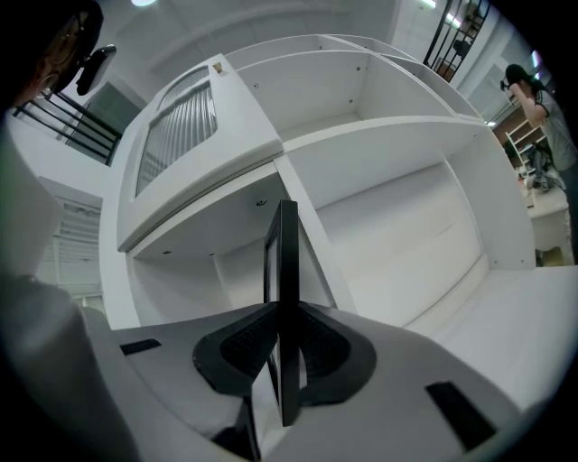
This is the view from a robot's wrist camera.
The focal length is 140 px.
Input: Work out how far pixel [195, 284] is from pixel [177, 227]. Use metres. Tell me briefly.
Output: About 0.180m apart.
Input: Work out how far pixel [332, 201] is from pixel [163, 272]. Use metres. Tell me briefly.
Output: About 0.424m apart.
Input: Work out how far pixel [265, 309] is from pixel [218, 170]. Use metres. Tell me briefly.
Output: About 0.136m apart.
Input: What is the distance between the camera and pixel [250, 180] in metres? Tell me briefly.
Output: About 0.131m.
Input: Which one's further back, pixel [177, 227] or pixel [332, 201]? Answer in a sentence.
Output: It would be pixel [332, 201].
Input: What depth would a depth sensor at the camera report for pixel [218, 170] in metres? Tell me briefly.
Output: 0.121m, roughly.
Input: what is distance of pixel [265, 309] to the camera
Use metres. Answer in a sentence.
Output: It's roughly 0.095m from the lens.
